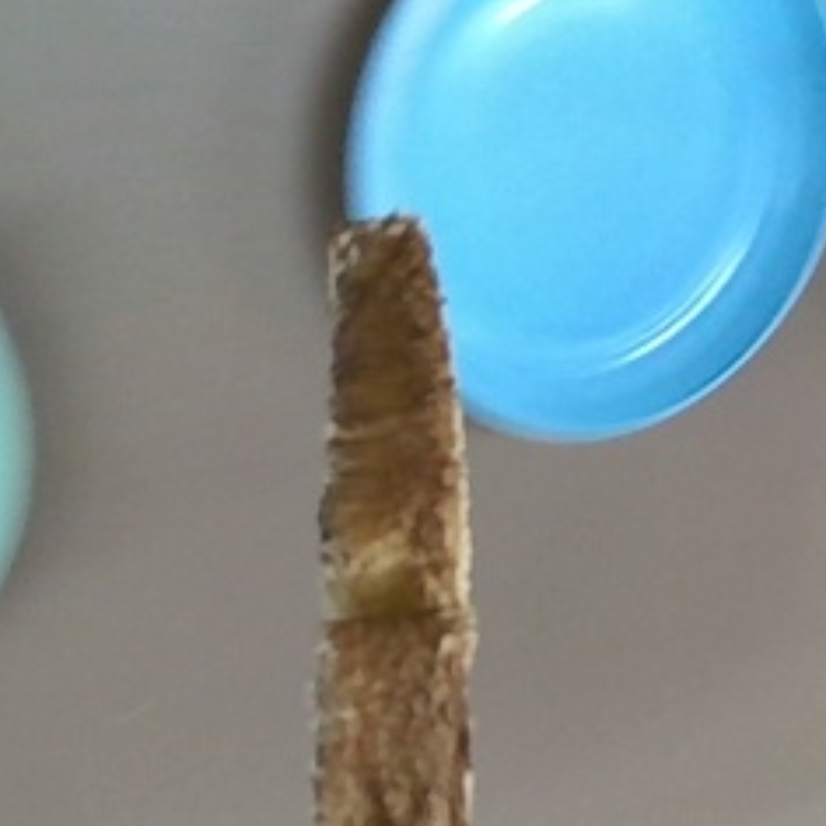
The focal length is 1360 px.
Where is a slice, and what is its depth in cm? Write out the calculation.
Location: (400, 649)
Edges: (322, 637), (472, 643)
Size in pixels = sqrt((472 - 322)^2 + (643 - 637)^2) = 150 px
True size ≈ 1.4 cm
Depth = focal length * true size / size in pixels = 1360 * 1.4 / 150 = 12.7 cm
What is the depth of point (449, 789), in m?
0.126
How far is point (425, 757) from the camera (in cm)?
12.4
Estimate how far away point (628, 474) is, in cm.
54.8
